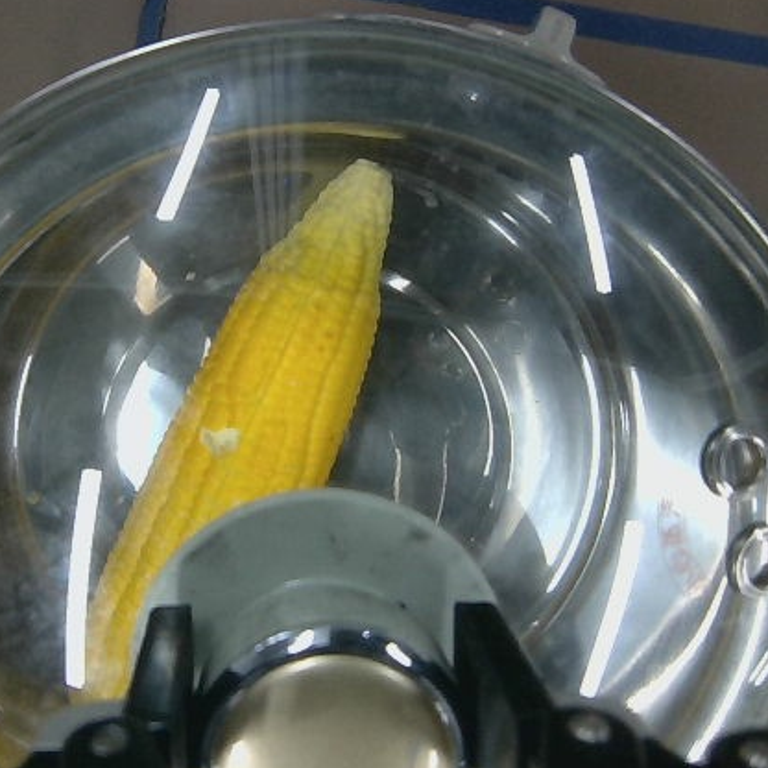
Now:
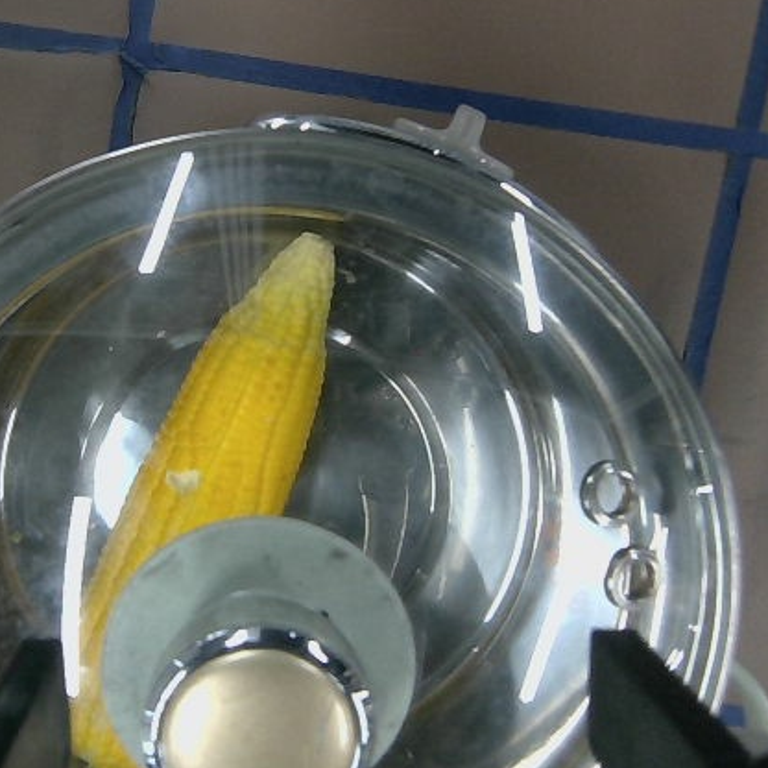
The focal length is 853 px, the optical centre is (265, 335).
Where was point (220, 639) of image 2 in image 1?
[283, 644]
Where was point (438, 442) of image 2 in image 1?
[498, 396]
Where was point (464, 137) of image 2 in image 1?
[552, 43]
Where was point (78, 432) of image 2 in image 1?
[99, 385]
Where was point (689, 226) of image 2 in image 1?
out of view
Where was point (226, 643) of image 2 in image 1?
[289, 648]
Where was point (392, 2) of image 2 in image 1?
out of view
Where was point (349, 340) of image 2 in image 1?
[403, 282]
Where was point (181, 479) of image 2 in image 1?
[218, 438]
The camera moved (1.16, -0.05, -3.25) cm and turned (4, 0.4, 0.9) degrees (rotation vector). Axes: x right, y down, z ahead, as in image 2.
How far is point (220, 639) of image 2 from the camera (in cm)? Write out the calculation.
Match in image 1: (283, 644)
Lens distortion: small
With the camera's turn undone = (283, 644) rotated by (-4, -0.4, -0.9) degrees = (283, 713)
Parallax in y = 713 - 639 = 74 px
Pixels from centre = 713 - 335 = 378 px
Depth = (focal length · move down - pixels from centre · move ahead) / parallax = (853 · (-0.05) - 378 · (-3.25)) / 74 = (-42.65 - (-1228.5)) / 74 = 1185.85 / 74 = 16.0 cm
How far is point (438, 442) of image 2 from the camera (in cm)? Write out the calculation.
Match in image 1: (498, 396)
Lens distortion: small
With the camera's turn undone = (498, 396) rotated by (-4, -0.4, -0.9) degrees = (495, 452)
Parallax in x = 495 - 438 = 57 px
Pixels from centre = 495 - 265 = 230 px
Depth = (focal length · move right - pixels from centre · move ahead) / parallax = (853 · 1.16 - 230 · (-3.25)) / 57 = (989.48 - (-747.5)) / 57 = 1736.98 / 57 = 30.5 cm
